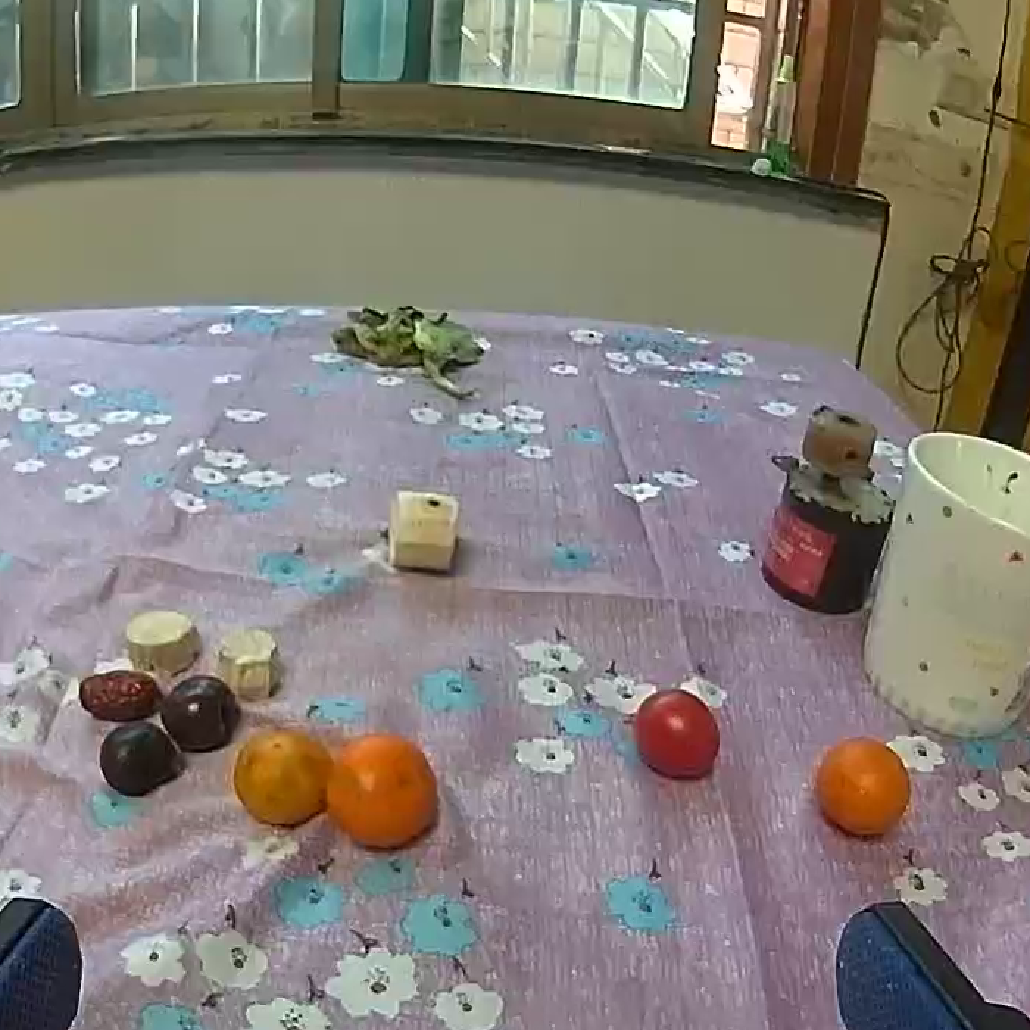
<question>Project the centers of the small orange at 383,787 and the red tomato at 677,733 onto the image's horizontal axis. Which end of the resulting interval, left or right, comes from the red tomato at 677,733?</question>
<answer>right</answer>
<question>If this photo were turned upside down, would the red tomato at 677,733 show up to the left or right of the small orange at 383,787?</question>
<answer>left</answer>
